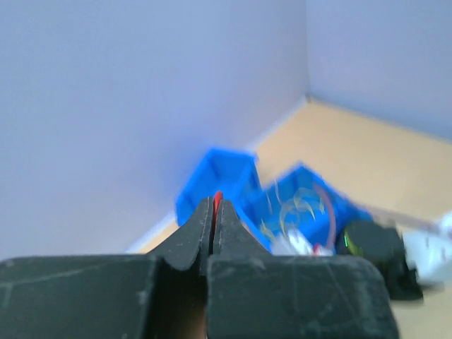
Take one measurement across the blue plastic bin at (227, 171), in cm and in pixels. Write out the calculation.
Actual span ≈ 20.7 cm
Edges: (181, 191), (255, 168)
Span in the image = √((255 - 181)² + (191 - 168)²) = 77 px
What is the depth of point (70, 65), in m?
0.496
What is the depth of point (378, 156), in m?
0.790
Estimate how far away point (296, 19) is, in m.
0.836
